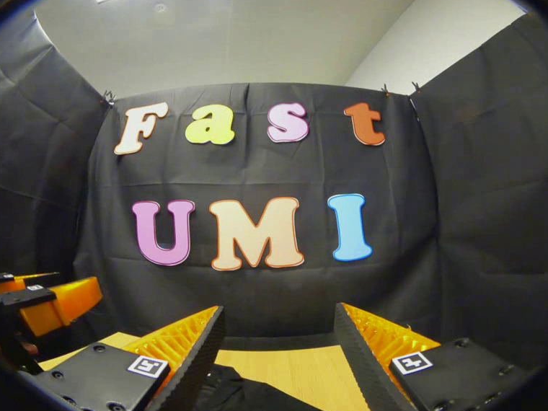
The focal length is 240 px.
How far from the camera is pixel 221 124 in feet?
3.341

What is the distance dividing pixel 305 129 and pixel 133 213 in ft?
2.840

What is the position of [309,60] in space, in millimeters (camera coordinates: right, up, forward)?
(358, 1675, 1983)

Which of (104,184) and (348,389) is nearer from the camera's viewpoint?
(348,389)

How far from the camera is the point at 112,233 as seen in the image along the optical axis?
85.5 centimetres

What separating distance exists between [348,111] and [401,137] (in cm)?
30.9

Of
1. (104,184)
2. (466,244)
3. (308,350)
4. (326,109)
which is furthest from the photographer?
(326,109)

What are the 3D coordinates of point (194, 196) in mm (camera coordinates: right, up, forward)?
(-321, 46, 924)

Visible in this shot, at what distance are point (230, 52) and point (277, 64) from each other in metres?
0.502

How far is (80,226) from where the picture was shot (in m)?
0.845

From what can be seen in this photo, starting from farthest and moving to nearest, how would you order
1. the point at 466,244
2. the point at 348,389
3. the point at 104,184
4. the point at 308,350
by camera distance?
the point at 104,184
the point at 466,244
the point at 308,350
the point at 348,389

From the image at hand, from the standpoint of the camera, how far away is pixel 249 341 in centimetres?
80.1

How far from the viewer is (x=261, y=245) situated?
2.903ft

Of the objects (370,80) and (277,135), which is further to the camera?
(370,80)

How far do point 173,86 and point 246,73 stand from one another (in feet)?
2.491

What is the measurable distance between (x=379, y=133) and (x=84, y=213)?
149.1 cm

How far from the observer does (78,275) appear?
78.3 cm

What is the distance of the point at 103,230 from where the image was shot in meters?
0.860

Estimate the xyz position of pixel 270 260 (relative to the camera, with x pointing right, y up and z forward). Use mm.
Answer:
(-14, -233, 871)

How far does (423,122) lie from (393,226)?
0.720 metres

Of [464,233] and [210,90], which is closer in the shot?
[464,233]

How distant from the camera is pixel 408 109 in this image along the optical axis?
43.76 inches

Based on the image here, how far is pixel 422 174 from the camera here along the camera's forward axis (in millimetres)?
983
